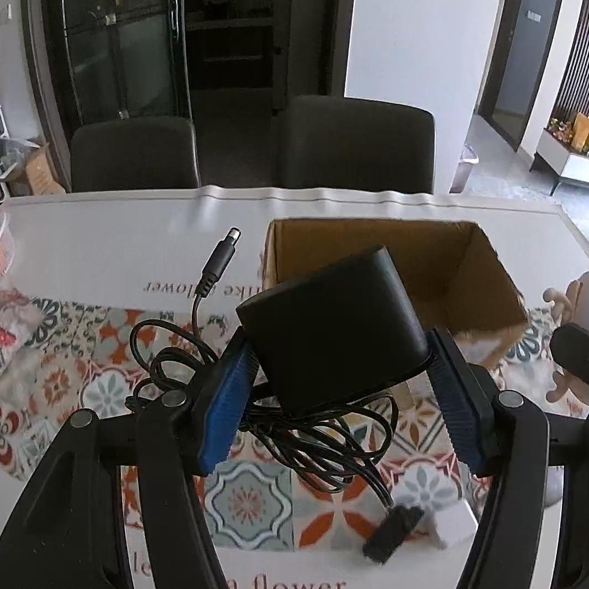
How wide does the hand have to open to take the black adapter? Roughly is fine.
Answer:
51 mm.
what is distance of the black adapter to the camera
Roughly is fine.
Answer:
101 mm.
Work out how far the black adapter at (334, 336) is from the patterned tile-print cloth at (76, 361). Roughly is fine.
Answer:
452 mm.
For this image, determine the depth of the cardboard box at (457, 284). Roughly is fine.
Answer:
423 mm.
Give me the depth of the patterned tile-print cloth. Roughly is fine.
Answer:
340 mm.
